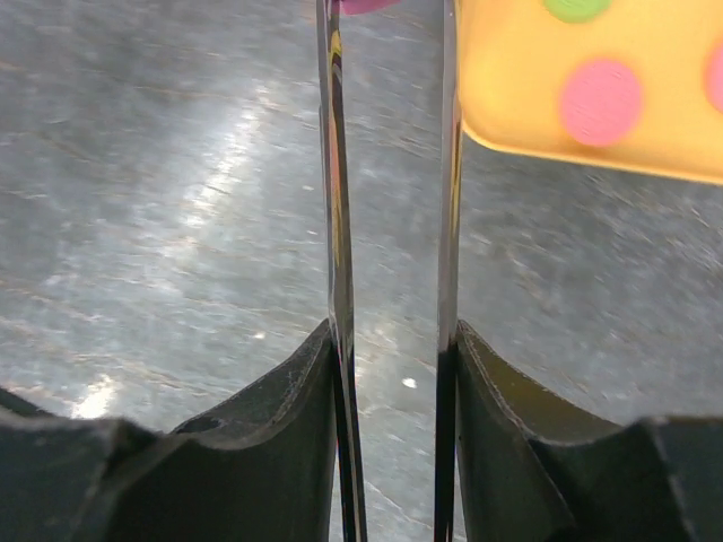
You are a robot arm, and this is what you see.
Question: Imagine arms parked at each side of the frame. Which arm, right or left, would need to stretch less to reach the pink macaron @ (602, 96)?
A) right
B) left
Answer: A

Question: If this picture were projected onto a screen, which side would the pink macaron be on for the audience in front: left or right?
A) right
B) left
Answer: A

